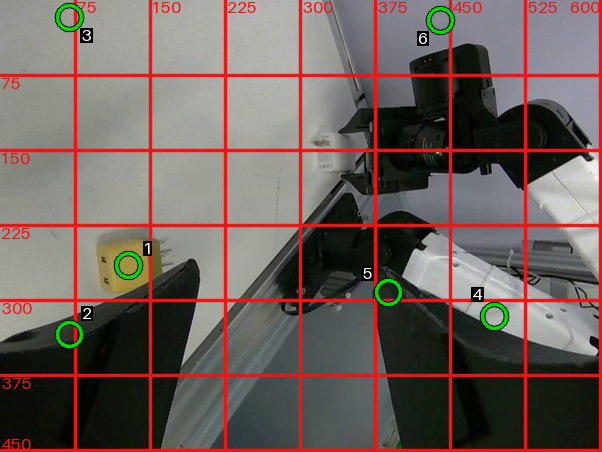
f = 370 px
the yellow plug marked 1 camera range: 30.7 cm
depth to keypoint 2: 7.6 cm
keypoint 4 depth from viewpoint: 38.4 cm
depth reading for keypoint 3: 28.5 cm
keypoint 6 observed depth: 53.1 cm
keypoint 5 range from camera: 12.5 cm
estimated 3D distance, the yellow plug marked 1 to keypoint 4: 36.2 cm
